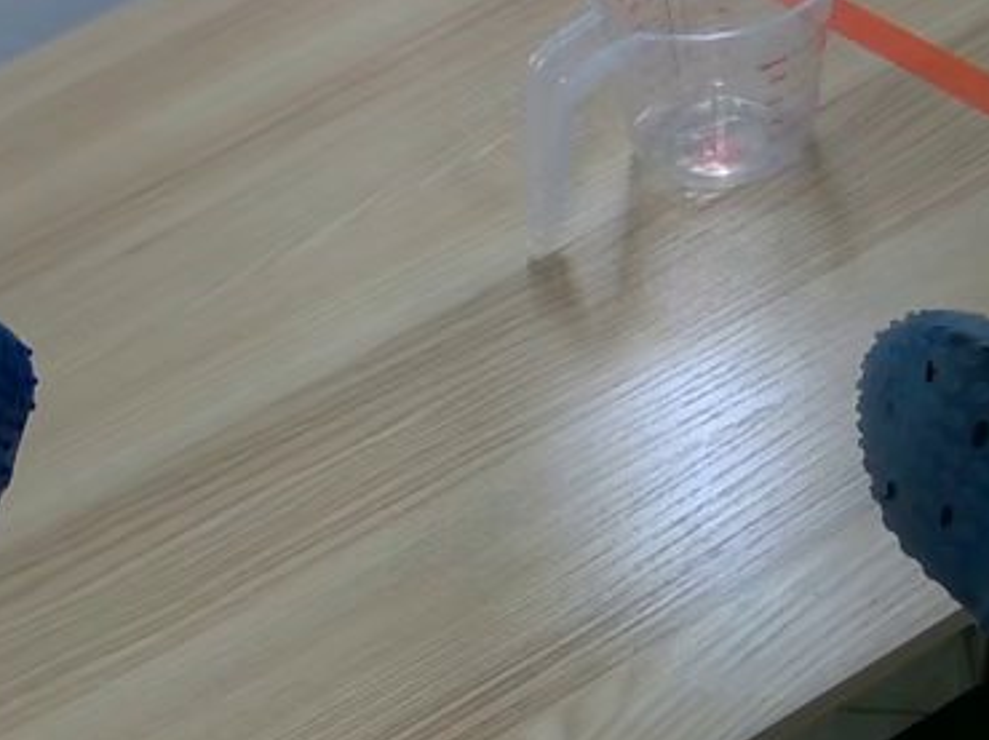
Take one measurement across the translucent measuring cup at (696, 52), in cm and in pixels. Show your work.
Physical span ~ 11.2 cm
Edge pixels: (526, 110), (830, 8)
Apparent span = sqrt((830 - 526)**2 + (110 - 8)**2) = 321 px
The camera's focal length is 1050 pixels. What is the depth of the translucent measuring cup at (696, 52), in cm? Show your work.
Distance from the camera = focal length * physical span / apparent span = 1050 * 11.2 / 321 = 36.6 cm
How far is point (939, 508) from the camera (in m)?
0.099
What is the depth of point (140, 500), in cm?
40.5
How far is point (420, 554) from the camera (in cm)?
35.3
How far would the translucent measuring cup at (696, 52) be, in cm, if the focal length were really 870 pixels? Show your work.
Distance from the camera = focal length * physical span / apparent span = 870 * 11.2 / 321 = 30.4 cm
